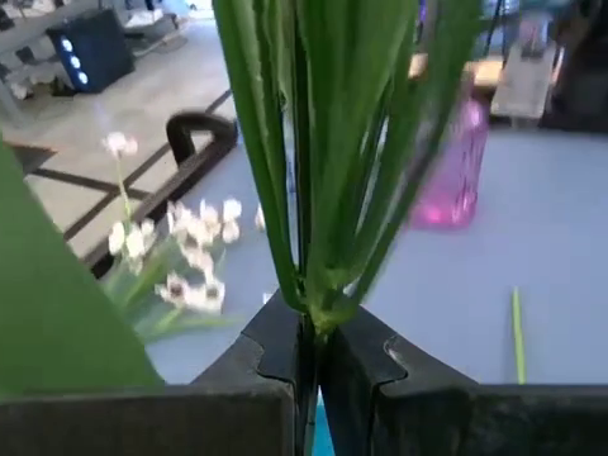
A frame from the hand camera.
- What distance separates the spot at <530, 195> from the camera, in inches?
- 15 in
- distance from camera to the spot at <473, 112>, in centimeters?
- 31 cm
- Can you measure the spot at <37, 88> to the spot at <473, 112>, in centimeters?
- 375 cm
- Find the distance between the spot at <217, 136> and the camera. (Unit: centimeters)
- 51 cm
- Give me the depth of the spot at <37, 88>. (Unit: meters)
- 3.11 m
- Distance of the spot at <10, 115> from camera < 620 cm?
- yes
